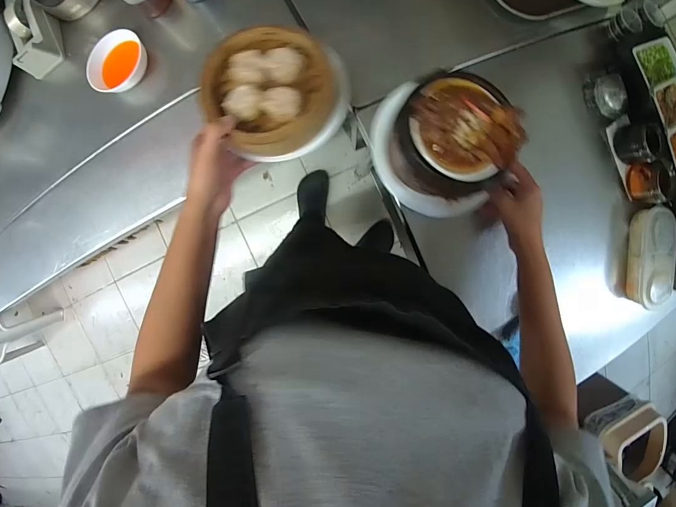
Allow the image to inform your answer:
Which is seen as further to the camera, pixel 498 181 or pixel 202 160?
pixel 498 181

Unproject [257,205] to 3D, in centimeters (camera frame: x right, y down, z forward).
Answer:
(-28.4, -17.0, 132.5)

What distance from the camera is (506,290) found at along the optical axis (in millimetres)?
538

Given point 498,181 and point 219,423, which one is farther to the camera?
point 498,181

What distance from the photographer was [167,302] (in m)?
0.39

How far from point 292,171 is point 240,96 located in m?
0.89

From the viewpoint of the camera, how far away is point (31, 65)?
462mm

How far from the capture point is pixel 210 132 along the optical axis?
1.335 feet

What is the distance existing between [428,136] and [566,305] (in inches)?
14.96

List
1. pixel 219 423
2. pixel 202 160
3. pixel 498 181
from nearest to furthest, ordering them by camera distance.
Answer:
pixel 219 423 → pixel 202 160 → pixel 498 181

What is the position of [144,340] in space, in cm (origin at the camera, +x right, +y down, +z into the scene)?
(-21.5, 10.1, 38.3)

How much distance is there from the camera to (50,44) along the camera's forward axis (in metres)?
0.46

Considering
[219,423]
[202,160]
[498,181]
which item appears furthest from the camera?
[498,181]

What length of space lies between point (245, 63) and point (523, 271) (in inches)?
16.74

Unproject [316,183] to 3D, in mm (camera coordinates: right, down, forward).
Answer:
(-72, -235, 1264)

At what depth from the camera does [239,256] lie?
1.37 metres

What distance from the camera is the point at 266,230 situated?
134.9 cm

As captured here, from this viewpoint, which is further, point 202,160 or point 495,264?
point 495,264

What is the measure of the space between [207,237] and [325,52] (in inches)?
10.56

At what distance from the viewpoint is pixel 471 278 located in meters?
0.53

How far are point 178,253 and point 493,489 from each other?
0.38m

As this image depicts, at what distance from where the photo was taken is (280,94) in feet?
1.36

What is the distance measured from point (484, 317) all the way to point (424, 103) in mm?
328
